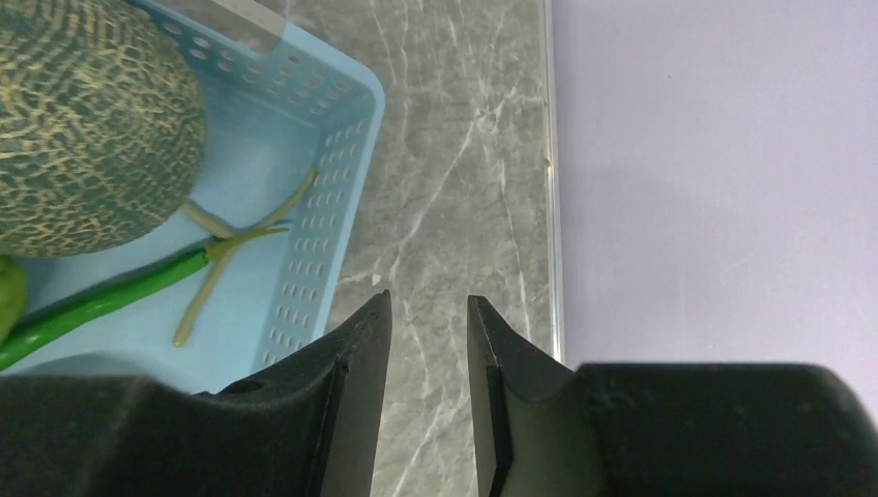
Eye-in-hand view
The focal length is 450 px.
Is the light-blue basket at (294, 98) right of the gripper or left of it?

left

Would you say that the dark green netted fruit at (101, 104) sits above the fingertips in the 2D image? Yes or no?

Yes

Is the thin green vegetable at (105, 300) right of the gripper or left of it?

left

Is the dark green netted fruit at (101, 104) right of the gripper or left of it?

left

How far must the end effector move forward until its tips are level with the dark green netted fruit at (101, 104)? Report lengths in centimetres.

6.0

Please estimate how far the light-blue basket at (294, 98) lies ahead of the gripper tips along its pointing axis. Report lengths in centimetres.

18.1

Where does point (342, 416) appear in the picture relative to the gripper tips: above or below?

Below

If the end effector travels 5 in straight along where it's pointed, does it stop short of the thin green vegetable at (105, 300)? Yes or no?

No

